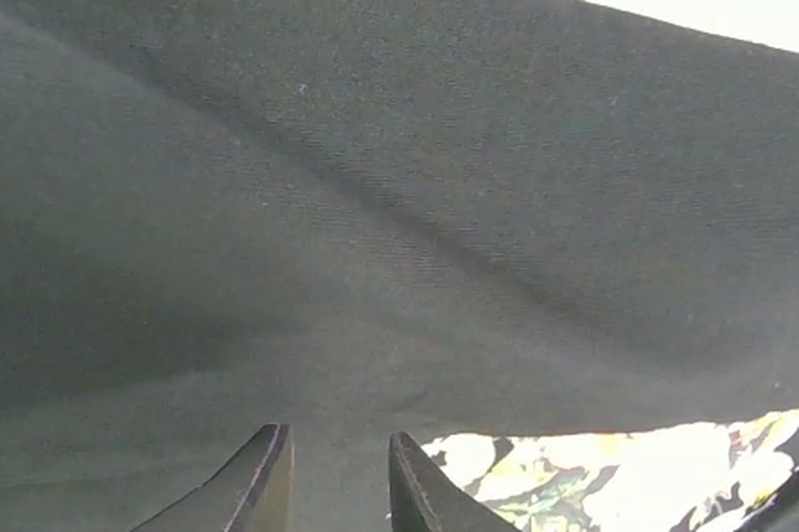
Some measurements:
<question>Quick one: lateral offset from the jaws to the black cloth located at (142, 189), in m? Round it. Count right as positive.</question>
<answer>-0.03</answer>
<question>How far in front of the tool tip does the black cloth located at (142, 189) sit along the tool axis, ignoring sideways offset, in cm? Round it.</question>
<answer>2</answer>
